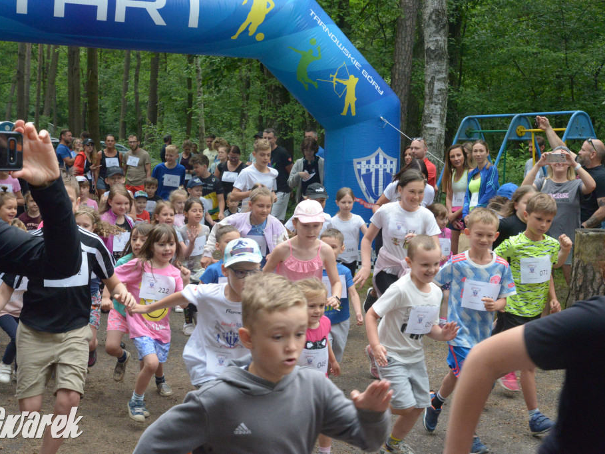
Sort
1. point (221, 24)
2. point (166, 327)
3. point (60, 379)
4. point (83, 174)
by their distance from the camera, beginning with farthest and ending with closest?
point (83, 174) > point (221, 24) > point (166, 327) > point (60, 379)

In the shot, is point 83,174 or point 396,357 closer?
point 396,357

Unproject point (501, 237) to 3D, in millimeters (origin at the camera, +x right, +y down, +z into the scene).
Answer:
(1962, 102, 6402)

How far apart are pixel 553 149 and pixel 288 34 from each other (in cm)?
424

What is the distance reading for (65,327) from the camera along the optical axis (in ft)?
14.4

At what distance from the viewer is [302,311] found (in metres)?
2.35

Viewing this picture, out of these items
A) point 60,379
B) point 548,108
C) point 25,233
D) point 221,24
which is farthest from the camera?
point 548,108

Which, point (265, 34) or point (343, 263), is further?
point (265, 34)

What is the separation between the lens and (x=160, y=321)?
551 cm

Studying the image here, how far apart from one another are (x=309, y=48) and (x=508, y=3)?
841 centimetres

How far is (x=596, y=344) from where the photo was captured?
1541mm

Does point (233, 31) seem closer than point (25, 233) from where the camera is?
No

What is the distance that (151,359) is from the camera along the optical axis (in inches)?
203

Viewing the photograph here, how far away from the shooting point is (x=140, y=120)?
36918 millimetres

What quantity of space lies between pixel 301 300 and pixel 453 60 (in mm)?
17178

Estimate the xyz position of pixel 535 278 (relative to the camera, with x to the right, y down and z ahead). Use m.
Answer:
(1.98, 0.44, 5.50)

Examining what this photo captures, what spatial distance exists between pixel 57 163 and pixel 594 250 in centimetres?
615

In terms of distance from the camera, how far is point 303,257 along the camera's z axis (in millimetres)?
5270

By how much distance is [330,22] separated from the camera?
1034 centimetres

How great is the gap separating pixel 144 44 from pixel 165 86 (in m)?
25.8

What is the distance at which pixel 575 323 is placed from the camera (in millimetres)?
1542

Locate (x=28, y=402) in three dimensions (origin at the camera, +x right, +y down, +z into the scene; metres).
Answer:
(-1.75, 1.12, 4.22)

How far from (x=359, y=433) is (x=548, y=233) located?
6.12 metres
